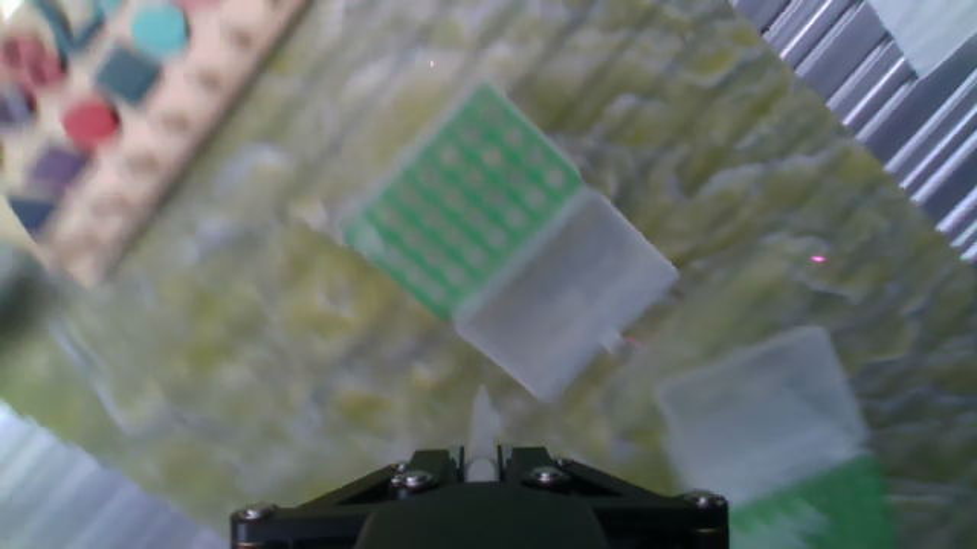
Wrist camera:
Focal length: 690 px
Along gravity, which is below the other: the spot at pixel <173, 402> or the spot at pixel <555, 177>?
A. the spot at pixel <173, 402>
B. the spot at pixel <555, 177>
A. the spot at pixel <173, 402>
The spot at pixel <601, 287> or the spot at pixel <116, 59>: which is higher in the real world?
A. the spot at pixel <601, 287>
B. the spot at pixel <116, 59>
A. the spot at pixel <601, 287>
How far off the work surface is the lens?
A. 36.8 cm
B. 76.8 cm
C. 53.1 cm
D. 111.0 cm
C. 53.1 cm
